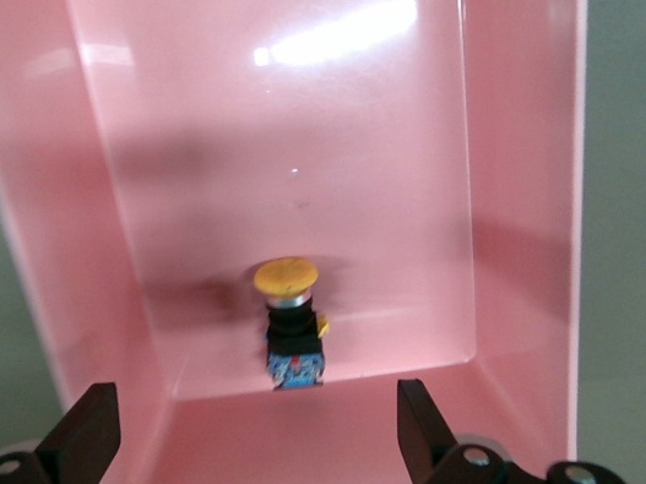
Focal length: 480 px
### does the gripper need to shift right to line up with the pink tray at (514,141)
Yep

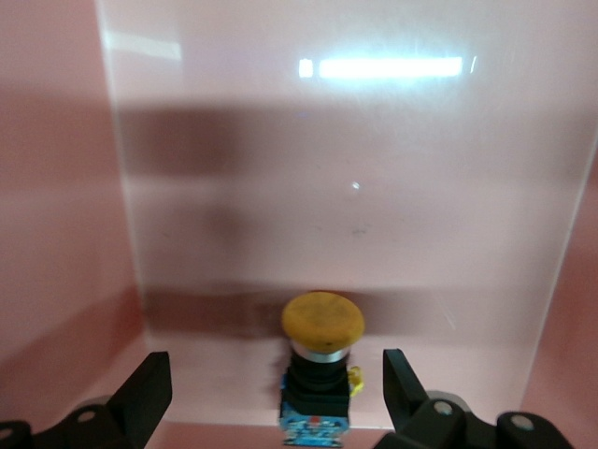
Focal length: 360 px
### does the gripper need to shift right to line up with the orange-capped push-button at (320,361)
Yep

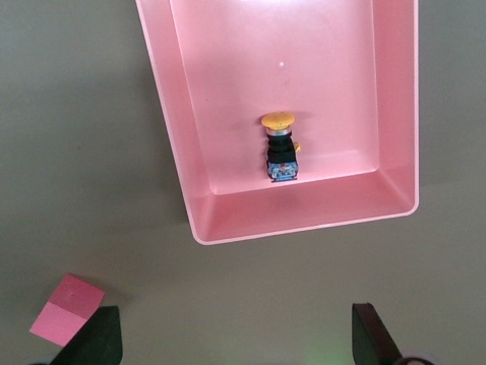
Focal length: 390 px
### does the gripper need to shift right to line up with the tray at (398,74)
Yep

